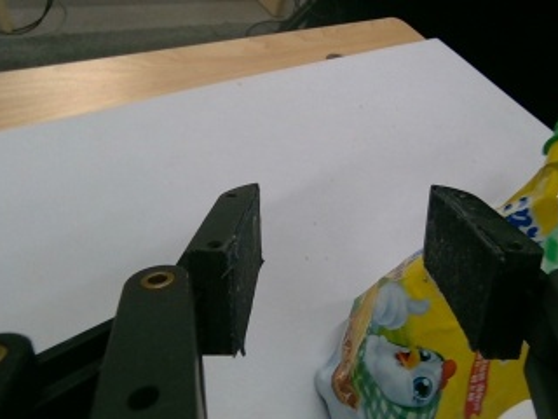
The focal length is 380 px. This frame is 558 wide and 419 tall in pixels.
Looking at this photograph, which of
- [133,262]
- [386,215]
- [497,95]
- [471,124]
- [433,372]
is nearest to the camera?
[433,372]

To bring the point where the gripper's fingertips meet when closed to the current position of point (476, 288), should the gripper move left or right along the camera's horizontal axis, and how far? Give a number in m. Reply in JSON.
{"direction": "right", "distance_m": 0.024}

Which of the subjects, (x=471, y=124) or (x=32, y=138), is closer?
(x=32, y=138)

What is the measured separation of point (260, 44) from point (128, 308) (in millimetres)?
489

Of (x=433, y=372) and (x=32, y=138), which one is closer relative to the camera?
(x=433, y=372)

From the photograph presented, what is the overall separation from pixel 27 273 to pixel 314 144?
0.256 m

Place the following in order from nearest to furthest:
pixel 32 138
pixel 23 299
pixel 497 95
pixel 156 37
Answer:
pixel 23 299
pixel 32 138
pixel 497 95
pixel 156 37

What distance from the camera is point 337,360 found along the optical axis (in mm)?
232

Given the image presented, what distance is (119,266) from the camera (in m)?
0.253

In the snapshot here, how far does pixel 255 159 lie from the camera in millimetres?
343

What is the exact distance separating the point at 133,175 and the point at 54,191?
0.171ft

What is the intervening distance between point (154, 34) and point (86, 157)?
57.91 inches

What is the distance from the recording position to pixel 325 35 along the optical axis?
56.2 cm

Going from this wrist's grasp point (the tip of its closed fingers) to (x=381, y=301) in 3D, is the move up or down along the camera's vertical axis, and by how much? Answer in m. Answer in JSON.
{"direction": "down", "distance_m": 0.042}

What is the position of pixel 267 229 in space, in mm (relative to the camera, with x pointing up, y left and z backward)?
(-16, 8, -302)

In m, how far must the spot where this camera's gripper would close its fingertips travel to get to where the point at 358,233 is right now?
0.219

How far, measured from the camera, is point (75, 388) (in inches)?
2.56

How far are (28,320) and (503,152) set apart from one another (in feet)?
1.702

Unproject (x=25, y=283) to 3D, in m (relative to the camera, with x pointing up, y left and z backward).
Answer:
(-0.044, 0.148, -0.232)

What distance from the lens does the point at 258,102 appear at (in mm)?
393

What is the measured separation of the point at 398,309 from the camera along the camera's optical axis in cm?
18.6

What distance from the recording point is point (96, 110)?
1.125 feet

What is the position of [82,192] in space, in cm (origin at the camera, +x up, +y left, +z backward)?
(1.2, 13.8, -27.8)

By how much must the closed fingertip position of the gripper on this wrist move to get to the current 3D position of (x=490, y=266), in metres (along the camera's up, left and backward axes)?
(-0.004, -0.024, 0.041)

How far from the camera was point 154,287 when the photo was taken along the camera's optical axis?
0.072 meters

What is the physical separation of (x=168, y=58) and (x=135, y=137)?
0.471 ft

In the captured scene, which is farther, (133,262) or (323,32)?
(323,32)
